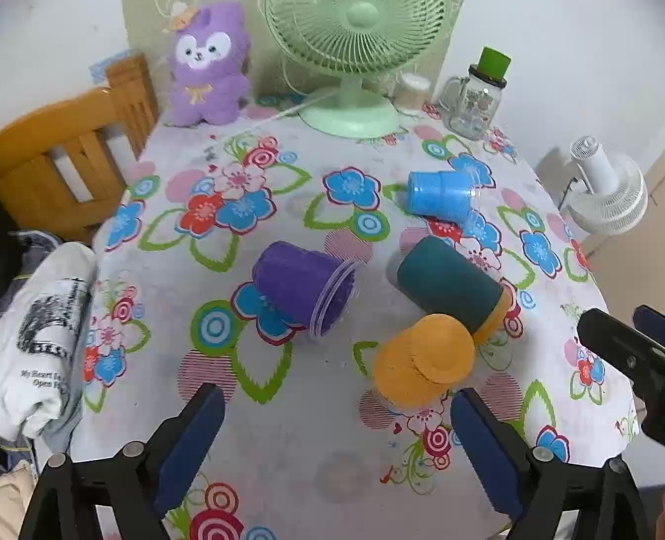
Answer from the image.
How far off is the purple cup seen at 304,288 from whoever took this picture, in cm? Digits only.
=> 23.5
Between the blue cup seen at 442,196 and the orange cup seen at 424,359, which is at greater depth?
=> blue cup
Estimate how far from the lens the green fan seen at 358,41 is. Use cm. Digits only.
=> 28.6
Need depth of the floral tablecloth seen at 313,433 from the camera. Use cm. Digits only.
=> 23.1
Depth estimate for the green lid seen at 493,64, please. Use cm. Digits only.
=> 37.9
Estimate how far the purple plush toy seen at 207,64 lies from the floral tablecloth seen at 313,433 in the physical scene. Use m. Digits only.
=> 0.512
